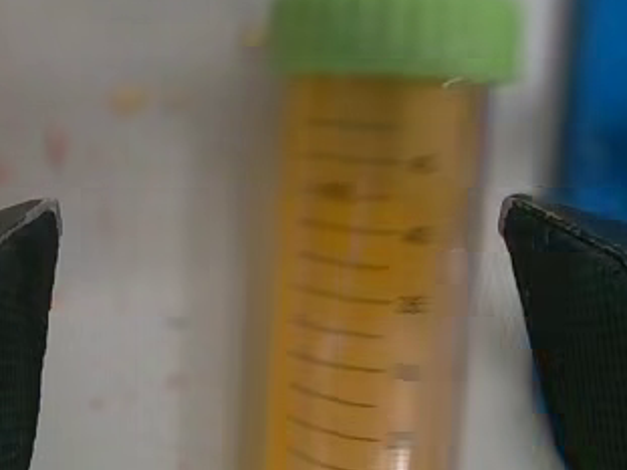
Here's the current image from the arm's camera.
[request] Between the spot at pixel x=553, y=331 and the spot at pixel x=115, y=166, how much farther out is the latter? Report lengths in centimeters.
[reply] The offset in depth of the spot at pixel x=115, y=166 relative to the spot at pixel x=553, y=331 is 2.7 cm.
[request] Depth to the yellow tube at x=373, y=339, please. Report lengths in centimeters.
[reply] From where the picture was taken, the yellow tube at x=373, y=339 is about 11.9 cm away.
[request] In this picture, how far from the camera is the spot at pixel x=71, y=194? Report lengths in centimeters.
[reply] The distance from the camera to the spot at pixel x=71, y=194 comes out to 12.0 cm.
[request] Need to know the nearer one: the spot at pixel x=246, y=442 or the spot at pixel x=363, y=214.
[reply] Looking at the spot at pixel x=246, y=442 and the spot at pixel x=363, y=214, the camera sits closer to the spot at pixel x=363, y=214.
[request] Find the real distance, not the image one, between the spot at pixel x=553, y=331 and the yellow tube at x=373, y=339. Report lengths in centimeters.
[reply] The Euclidean distance from the spot at pixel x=553, y=331 to the yellow tube at x=373, y=339 measures 3.1 cm.
